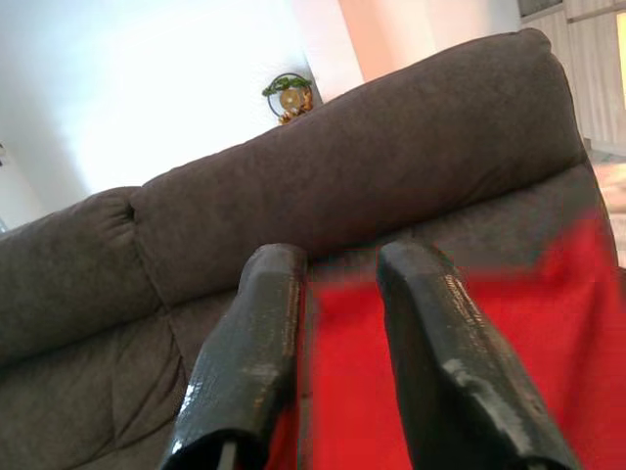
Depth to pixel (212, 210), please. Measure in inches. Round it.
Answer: About 23 inches
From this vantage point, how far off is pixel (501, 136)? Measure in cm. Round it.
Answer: About 52 centimeters
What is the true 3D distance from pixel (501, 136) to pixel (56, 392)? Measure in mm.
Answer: About 802 millimeters
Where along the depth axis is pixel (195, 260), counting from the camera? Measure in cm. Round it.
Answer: About 61 centimeters
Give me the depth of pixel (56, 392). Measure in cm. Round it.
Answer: About 67 centimeters
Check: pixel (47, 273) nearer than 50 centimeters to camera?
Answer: No
